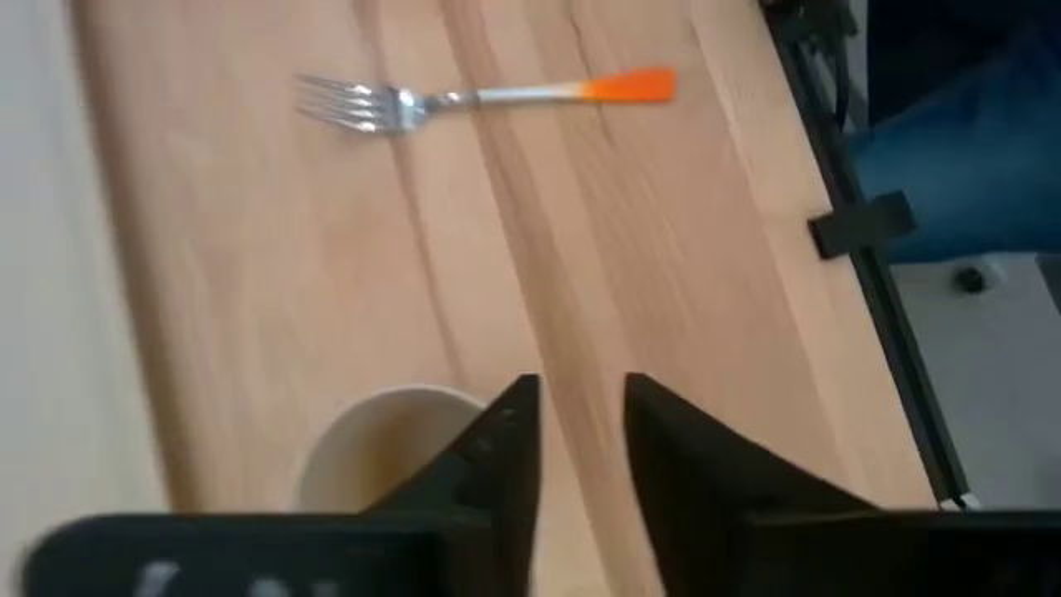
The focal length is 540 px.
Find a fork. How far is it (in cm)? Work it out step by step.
Location: (370, 108)
Opposite edges: (299, 105), (670, 98)
Size in the image = sqrt((670 - 299)**2 + (105 - 98)**2) = 371 px
Physical size ~ 21.0 cm
Distance from the camera = focal length * physical size / size in the image = 540 * 21.0 / 371 = 30.6 cm
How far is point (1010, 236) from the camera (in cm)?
54.0
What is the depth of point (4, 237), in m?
0.28
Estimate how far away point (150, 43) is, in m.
0.30
